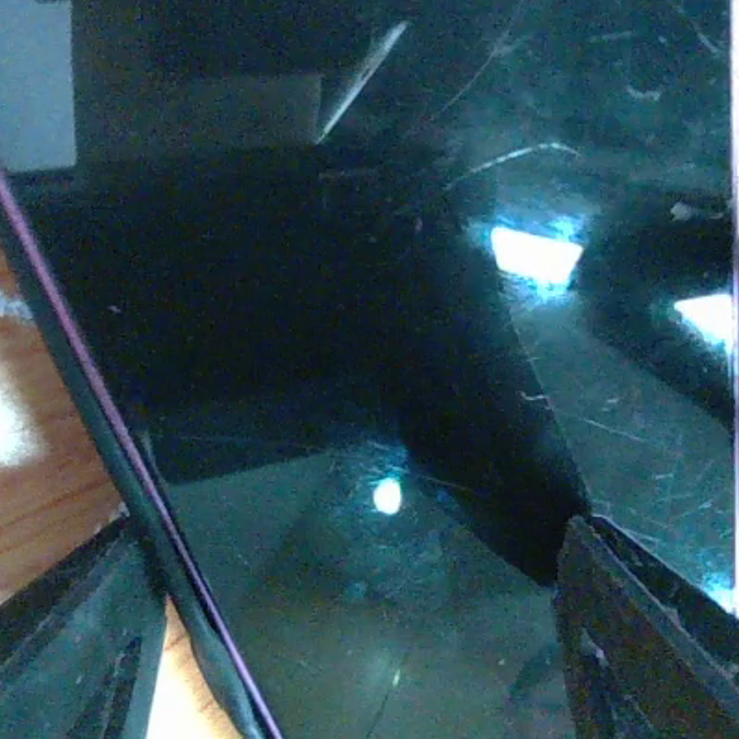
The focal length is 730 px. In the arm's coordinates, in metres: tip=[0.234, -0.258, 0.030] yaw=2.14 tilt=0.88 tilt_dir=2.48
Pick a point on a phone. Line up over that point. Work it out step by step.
Phone: at (389, 378)
Where the gripper would land: (359, 561)
Error right in the image ≈ 0.001 m
Error up in the image ≈ 0.026 m
Image right, in the arm's axes = (cos(yaw), sin(yaw)) = (cos(2.14), sin(2.14)) = (-0.539, 0.842)
Image up, in the arm's axes = (-sin(yaw), cos(yaw)) = (-0.842, -0.539)
Move = error right × image right + error up × image up = 0.001 × (-0.539, 0.842) + 0.026 × (-0.842, -0.539) = (-0.022, -0.013) m
Target = tip + move = (0.234, -0.258) + (-0.022, -0.013) = (0.212, -0.271) m
Distance to move = √((-0.022)² + (-0.013)²) = 0.026 m
Lined up already (within 0.02 m)? 0.026 ≥ 0.02, so no
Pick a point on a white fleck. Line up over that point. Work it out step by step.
White fleck: at (12, 308)
Where the gripper would land: (359, 561)
Error right in the image ≈ -0.033 m
Error up in the image ≈ 0.036 m
Image right, in the arm's axes = (cos(yaw), sin(yaw)) = (cos(2.14), sin(2.14)) = (-0.539, 0.842)
Image up, in the arm's axes = (-sin(yaw), cos(yaw)) = (-0.842, -0.539)
Move = error right × image right + error up × image up = -0.033 × (-0.539, 0.842) + 0.036 × (-0.842, -0.539) = (-0.013, -0.047) m
Target = tip + move = (0.234, -0.258) + (-0.013, -0.047) = (0.221, -0.305) m
Distance to move = √((-0.013)² + (-0.047)²) = 0.049 m
Lined up already (within 0.02 m)? 0.049 ≥ 0.02, so no
